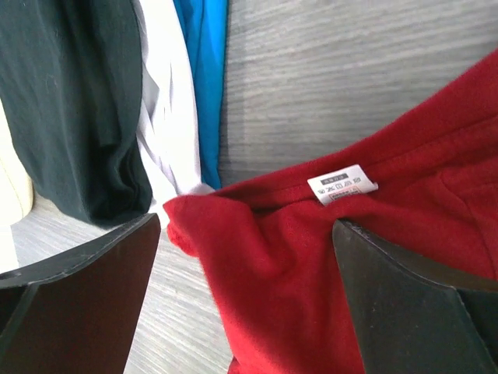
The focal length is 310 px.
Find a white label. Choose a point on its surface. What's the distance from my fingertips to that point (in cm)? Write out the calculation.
Where the fingertips would meet: pixel (244, 223), depth ~ 14.9 cm
White label: pixel (350, 181), depth ~ 13.4 cm
Forward = object depth - fingertip depth = 13.4 - 14.9 = -1.5 cm
Right of the fingertips ~ 4.7 cm
Down from the fingertips ~ -2.0 cm
Distance = sqrt(forward**2 + right**2 + down**2) = sqrt((-1.5)**2 + 4.7**2 + (-2.0)**2) = 5.3 cm
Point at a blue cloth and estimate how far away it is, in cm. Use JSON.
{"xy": [203, 17], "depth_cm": 15.8}
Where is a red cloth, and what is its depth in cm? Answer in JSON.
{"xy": [258, 234], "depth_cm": 15.3}
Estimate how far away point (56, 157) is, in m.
0.201
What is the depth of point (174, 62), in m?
0.153
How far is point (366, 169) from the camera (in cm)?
13.2
